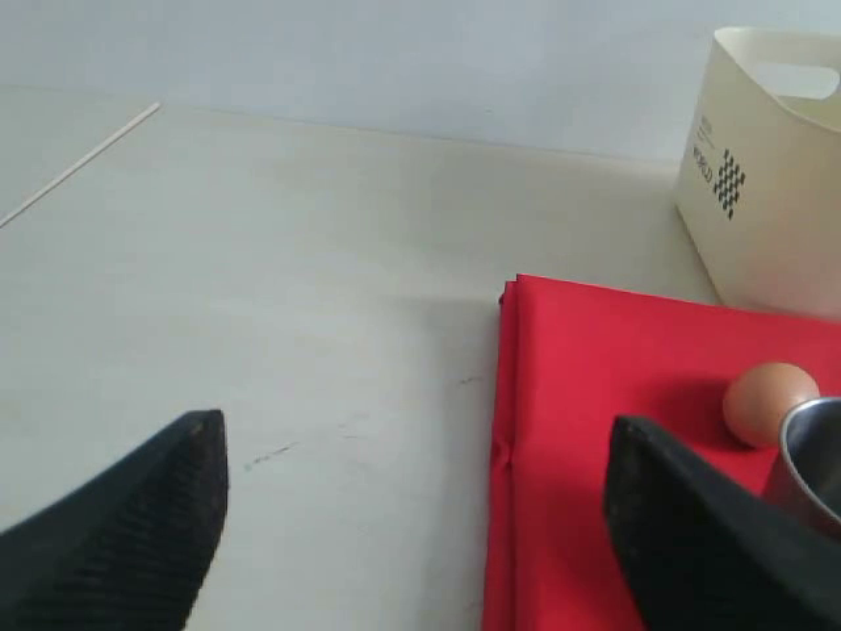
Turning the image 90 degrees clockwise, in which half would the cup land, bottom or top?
bottom
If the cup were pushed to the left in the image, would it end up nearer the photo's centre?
yes
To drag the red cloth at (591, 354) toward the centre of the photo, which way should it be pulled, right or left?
left
